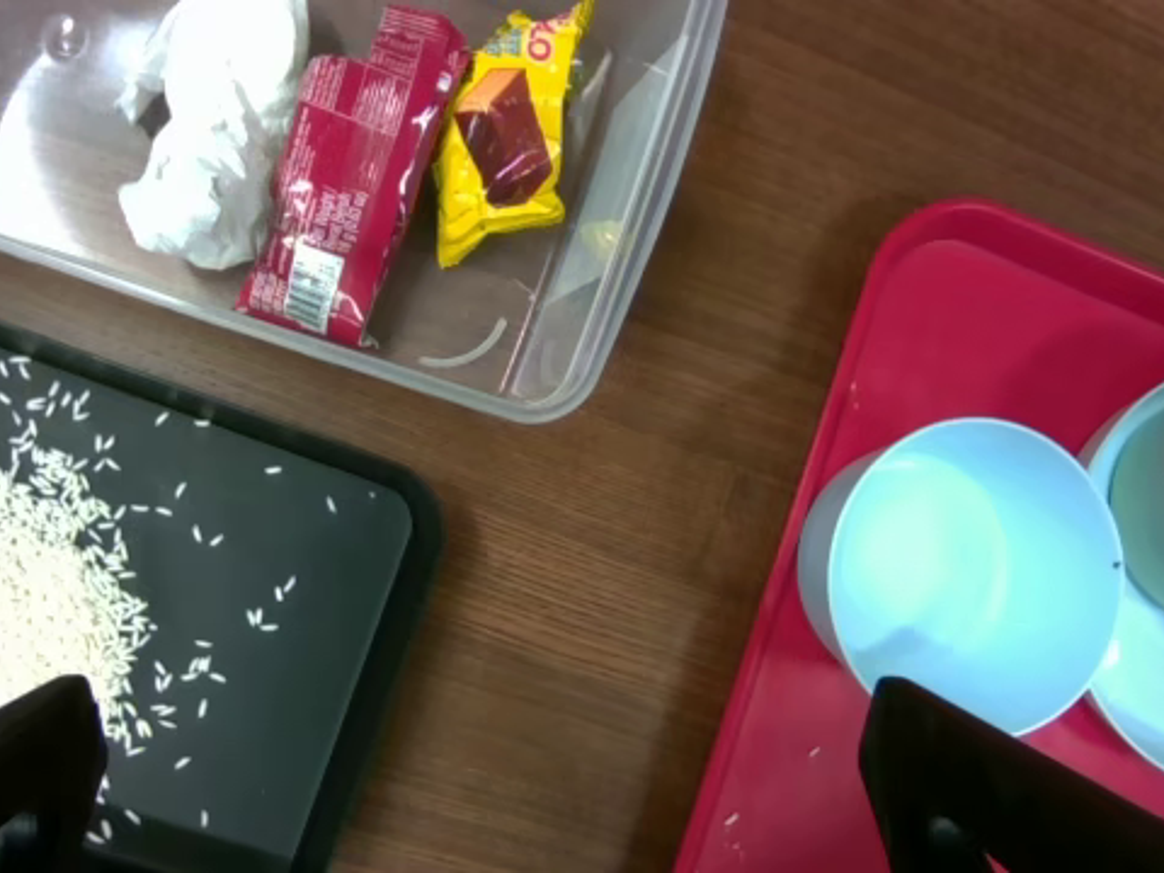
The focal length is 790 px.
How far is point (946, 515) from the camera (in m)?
0.332
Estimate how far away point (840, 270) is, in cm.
33.6
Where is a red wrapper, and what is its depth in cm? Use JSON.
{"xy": [372, 112], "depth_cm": 26.2}
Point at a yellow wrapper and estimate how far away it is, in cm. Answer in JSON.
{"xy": [500, 153], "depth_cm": 27.7}
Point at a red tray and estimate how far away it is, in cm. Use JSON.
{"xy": [1017, 328], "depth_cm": 34.3}
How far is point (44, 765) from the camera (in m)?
0.083
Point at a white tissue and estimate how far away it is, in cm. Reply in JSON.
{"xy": [226, 49], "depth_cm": 26.2}
